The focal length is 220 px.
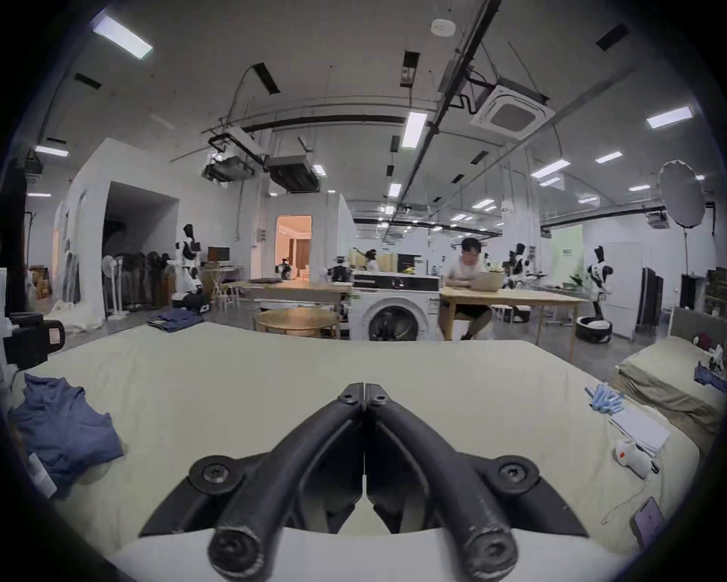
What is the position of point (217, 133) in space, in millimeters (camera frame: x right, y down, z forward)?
(-3541, -3827, 3482)

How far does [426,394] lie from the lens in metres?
0.503

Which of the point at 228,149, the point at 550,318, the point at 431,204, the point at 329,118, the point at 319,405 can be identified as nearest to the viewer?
the point at 319,405

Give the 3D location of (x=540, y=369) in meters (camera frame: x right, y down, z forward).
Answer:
(0.647, 0.285, 0.577)

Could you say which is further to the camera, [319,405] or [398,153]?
[398,153]

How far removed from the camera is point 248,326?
2.771 meters

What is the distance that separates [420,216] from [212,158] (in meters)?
7.471

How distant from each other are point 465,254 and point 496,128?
8.138ft

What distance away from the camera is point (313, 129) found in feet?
17.226

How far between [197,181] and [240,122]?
1.835 m

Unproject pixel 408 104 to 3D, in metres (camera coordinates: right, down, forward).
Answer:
(0.864, -3.579, 3.057)

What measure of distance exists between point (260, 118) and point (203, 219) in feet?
9.557

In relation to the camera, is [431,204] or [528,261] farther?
[431,204]

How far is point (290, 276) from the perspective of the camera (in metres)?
3.623

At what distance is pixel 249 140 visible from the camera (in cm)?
317.5

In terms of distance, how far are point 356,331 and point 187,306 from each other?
10.117ft

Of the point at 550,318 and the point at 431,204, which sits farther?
the point at 431,204

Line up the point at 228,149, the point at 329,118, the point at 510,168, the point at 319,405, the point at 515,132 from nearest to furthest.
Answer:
1. the point at 319,405
2. the point at 515,132
3. the point at 329,118
4. the point at 228,149
5. the point at 510,168

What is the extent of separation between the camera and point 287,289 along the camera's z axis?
4.773 ft

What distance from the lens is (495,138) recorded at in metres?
4.635

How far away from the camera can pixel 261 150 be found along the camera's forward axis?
12.251 feet

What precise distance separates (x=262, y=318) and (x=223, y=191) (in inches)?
209.48

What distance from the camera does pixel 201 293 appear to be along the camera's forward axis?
3.006 metres
